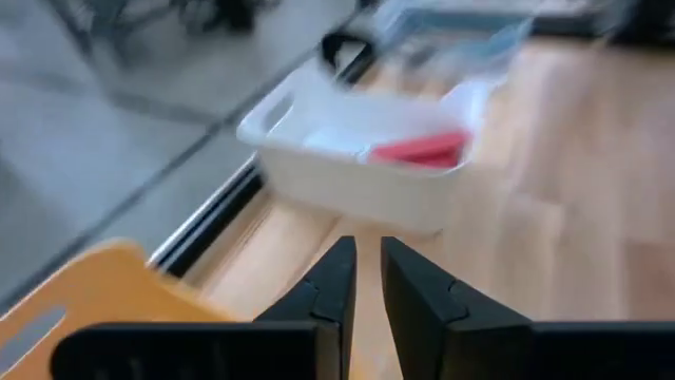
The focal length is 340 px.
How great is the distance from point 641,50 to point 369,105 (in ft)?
1.397

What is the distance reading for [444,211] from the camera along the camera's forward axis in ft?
0.910

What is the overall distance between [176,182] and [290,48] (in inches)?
66.69

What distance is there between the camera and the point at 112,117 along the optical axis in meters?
2.342

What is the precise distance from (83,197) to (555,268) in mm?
2114

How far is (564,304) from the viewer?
241 mm

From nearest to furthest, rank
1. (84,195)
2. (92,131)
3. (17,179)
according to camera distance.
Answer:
(84,195) → (17,179) → (92,131)

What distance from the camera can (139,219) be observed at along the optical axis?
1604 mm

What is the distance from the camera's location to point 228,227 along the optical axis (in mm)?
327

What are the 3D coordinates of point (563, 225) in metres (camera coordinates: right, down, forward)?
(0.191, 0.028, 0.288)

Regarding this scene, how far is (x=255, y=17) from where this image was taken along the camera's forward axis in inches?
141.11

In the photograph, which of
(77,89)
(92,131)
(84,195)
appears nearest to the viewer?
(84,195)

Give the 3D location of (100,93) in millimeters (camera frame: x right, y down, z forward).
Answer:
(-1876, -781, 2653)

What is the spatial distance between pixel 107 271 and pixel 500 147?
0.374 metres

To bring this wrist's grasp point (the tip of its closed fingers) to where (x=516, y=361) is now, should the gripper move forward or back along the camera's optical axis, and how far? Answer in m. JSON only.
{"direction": "back", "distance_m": 0.069}

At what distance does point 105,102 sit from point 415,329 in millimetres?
3098

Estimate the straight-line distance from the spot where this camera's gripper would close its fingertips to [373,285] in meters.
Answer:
0.167

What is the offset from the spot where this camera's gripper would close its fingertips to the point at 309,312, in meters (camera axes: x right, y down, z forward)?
(-0.015, 0.002, -0.050)

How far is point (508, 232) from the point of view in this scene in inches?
11.38

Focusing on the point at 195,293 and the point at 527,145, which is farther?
the point at 527,145

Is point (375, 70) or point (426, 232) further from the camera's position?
point (375, 70)

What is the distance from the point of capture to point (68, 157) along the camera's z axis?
204.2cm

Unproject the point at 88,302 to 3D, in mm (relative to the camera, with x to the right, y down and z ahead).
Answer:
(-166, 72, 223)

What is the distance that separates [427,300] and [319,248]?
0.236m

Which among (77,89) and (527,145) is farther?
(77,89)

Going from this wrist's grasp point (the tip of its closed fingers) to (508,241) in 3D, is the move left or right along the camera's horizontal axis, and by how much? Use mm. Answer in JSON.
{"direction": "right", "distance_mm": 131}

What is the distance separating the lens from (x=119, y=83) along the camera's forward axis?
2732 millimetres
